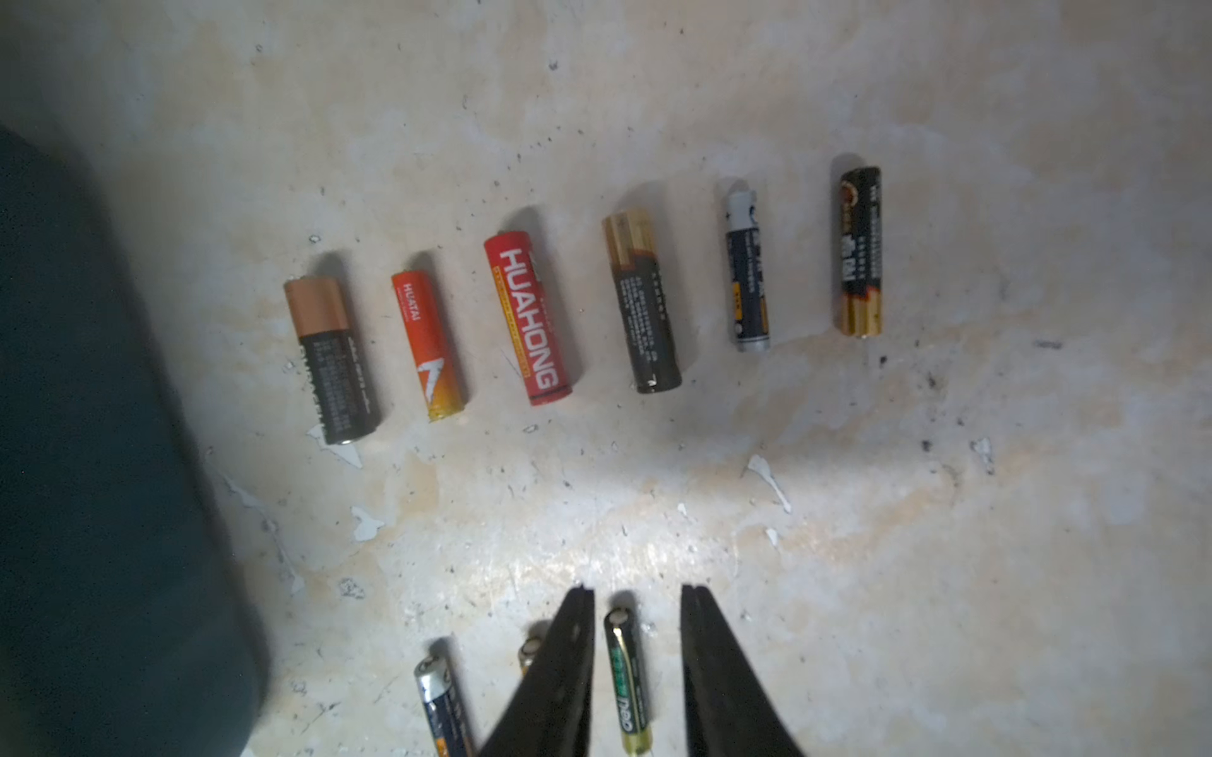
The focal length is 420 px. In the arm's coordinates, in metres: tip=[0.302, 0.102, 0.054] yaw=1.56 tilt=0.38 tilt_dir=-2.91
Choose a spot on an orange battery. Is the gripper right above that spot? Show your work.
Orange battery: pixel (414, 290)
Going straight down, the gripper lands at: (646, 525)
Offset right in the picture ≈ -0.070 m
Offset up in the picture ≈ 0.070 m
Picture right, in the arm's axes = (cos(yaw), sin(yaw)) = (cos(1.56), sin(1.56)) = (0.011, 1.000)
Picture up, in the arm's axes = (-sin(yaw), cos(yaw)) = (-1.000, 0.011)
Move = offset right * picture right + offset up * picture up = -0.070 * (0.011, 1.000) + 0.070 * (-1.000, 0.011) = (-0.071, -0.069) m
Goal = tip + move = (0.302, 0.102) + (-0.071, -0.069) = (0.231, 0.033) m
Distance to move = sqrt((-0.071)^2 + (-0.069)^2) = 0.099 m
Lined up (within 0.02 m)? 0.099 >= 0.02, so no
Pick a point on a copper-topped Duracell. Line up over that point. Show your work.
Copper-topped Duracell: pixel (313, 293)
Going straight down, the gripper lands at: (646, 525)
Offset right in the picture ≈ -0.101 m
Offset up in the picture ≈ 0.070 m
Picture right, in the arm's axes = (cos(yaw), sin(yaw)) = (cos(1.56), sin(1.56)) = (0.011, 1.000)
Picture up, in the arm's axes = (-sin(yaw), cos(yaw)) = (-1.000, 0.011)
Move = offset right * picture right + offset up * picture up = -0.101 * (0.011, 1.000) + 0.070 * (-1.000, 0.011) = (-0.071, -0.100) m
Goal = tip + move = (0.302, 0.102) + (-0.071, -0.100) = (0.231, 0.002) m
Distance to move = sqrt((-0.071)^2 + (-0.100)^2) = 0.123 m
Already lined up (within 0.02 m)? 0.123 >= 0.02, so no
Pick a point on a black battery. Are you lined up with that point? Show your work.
Black battery: pixel (629, 227)
Going straight down, the gripper lands at: (646, 525)
Offset right in the picture ≈ -0.006 m
Offset up in the picture ≈ 0.086 m
Picture right, in the arm's axes = (cos(yaw), sin(yaw)) = (cos(1.56), sin(1.56)) = (0.011, 1.000)
Picture up, in the arm's axes = (-sin(yaw), cos(yaw)) = (-1.000, 0.011)
Move = offset right * picture right + offset up * picture up = -0.006 * (0.011, 1.000) + 0.086 * (-1.000, 0.011) = (-0.086, -0.005) m
Goal = tip + move = (0.302, 0.102) + (-0.086, -0.005) = (0.216, 0.097) m
Distance to move = sqrt((-0.086)^2 + (-0.005)^2) = 0.086 m
Lined up (within 0.02 m)? 0.086 >= 0.02, so no
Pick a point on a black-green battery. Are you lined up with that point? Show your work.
Black-green battery: pixel (620, 619)
Going straight down, the gripper lands at: (646, 525)
Offset right in the picture ≈ -0.008 m
Offset up in the picture ≈ -0.028 m
Picture right, in the arm's axes = (cos(yaw), sin(yaw)) = (cos(1.56), sin(1.56)) = (0.011, 1.000)
Picture up, in the arm's axes = (-sin(yaw), cos(yaw)) = (-1.000, 0.011)
Move = offset right * picture right + offset up * picture up = -0.008 * (0.011, 1.000) + (-0.028) * (-1.000, 0.011) = (0.028, -0.008) m
Goal = tip + move = (0.302, 0.102) + (0.028, -0.008) = (0.330, 0.094) m
Distance to move = sqrt(0.028^2 + (-0.008)^2) = 0.029 m
Lined up (within 0.02 m)? 0.029 >= 0.02, so no
